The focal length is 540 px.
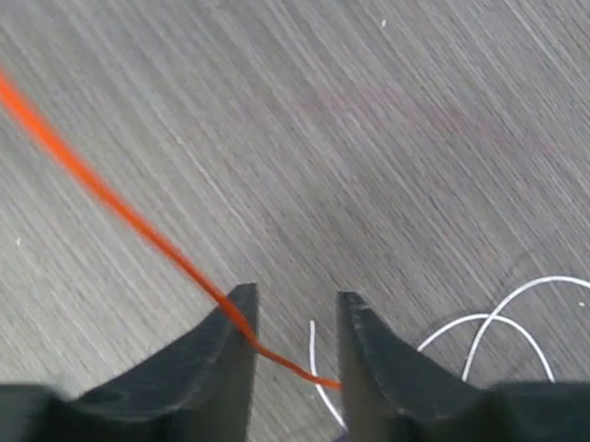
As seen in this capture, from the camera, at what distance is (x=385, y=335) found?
0.346 ft

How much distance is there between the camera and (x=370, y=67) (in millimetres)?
240

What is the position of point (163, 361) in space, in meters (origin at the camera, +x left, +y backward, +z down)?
(0.023, -0.091, 0.024)

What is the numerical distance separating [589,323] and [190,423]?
0.225 m

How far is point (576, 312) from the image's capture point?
0.235 metres

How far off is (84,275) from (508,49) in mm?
212

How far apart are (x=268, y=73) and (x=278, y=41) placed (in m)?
0.015

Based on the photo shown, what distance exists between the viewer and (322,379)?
0.227m

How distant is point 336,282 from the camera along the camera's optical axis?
0.757ft

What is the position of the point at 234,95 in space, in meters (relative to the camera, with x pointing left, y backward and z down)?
(0.026, -0.236, -0.055)

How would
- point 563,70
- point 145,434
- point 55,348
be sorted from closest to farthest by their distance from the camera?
1. point 145,434
2. point 55,348
3. point 563,70

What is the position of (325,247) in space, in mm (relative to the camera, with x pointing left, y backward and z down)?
(-13, -232, 11)

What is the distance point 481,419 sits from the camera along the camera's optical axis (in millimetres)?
38

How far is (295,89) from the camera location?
237 millimetres

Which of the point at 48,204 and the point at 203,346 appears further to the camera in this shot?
the point at 48,204

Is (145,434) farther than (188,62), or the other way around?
(188,62)

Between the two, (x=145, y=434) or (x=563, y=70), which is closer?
(x=145, y=434)

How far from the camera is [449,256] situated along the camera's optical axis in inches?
9.22

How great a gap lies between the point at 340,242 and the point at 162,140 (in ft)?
0.290

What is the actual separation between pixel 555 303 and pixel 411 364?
17.4 cm

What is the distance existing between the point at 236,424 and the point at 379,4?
0.202 m

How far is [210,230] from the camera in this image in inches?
9.06

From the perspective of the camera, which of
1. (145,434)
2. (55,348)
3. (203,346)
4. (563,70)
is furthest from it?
(563,70)
